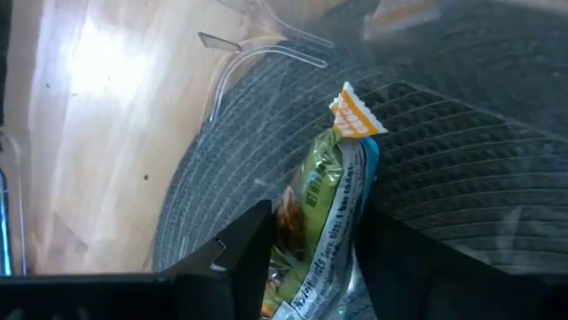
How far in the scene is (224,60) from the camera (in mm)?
110

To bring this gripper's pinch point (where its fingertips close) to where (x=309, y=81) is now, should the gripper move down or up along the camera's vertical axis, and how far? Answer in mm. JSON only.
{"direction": "up", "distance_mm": 47}

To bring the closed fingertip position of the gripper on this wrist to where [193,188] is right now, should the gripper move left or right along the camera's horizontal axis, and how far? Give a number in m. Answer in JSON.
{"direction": "left", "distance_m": 0.052}

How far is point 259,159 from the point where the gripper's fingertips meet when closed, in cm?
2.9

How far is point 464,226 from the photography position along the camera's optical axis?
91 mm

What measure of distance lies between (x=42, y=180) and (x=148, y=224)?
8.9cm

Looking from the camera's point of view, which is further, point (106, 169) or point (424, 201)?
point (106, 169)

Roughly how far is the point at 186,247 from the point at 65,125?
0.321 ft

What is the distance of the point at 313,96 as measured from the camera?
0.099 m

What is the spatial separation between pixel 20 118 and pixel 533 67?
0.809 ft

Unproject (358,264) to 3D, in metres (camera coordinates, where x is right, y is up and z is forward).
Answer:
(0.025, -0.035, 0.100)

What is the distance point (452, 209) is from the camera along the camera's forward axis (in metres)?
0.091

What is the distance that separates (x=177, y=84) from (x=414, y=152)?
97 millimetres

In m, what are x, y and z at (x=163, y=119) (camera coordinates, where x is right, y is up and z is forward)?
(-0.055, 0.020, 0.129)

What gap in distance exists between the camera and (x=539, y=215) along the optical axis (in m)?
0.084

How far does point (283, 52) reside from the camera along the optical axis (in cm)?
10.0

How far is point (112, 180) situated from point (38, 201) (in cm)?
7.9

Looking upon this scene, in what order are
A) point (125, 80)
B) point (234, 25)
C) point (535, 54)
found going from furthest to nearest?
point (125, 80)
point (234, 25)
point (535, 54)

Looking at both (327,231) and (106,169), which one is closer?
(327,231)

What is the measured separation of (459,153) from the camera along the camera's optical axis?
3.40 inches

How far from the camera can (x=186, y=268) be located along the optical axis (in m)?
0.057

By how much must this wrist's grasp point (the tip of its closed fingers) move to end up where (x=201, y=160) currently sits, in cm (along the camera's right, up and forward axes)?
(-4.7, 2.0, 1.6)

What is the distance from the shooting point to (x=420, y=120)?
0.088 meters

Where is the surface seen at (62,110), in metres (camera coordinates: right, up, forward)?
(-0.123, 0.029, 0.156)

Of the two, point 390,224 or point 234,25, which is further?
point 234,25

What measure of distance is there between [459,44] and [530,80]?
21mm

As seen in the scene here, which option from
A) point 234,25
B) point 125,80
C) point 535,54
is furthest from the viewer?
point 125,80
